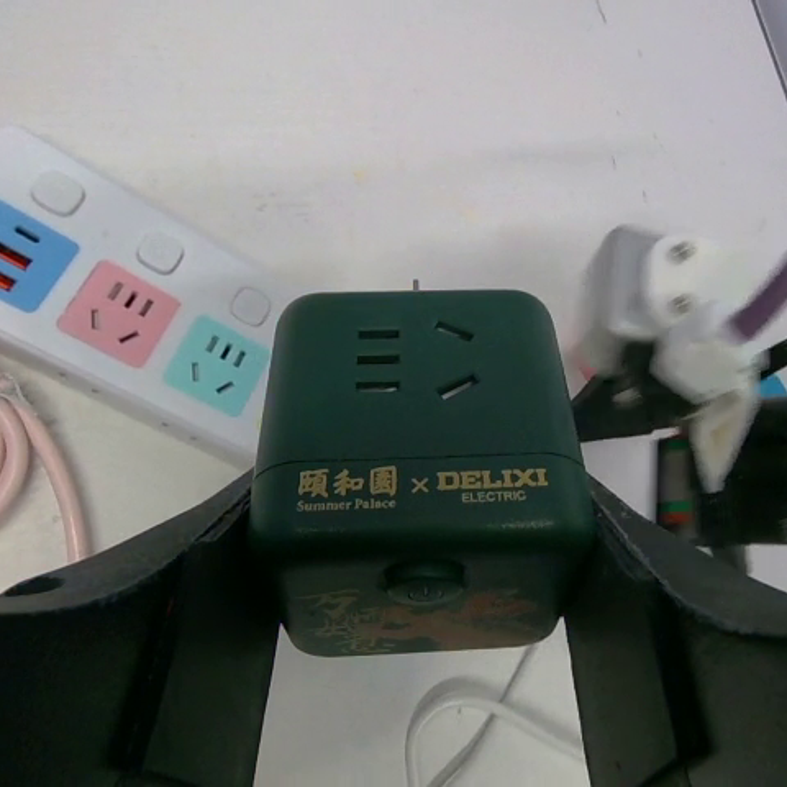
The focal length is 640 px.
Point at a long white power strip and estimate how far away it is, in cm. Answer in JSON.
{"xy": [68, 274], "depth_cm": 24.6}
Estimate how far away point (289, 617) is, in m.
0.114
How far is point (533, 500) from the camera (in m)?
0.101
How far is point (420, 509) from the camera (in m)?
0.099
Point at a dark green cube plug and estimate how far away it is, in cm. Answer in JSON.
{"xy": [423, 520], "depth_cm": 9.8}
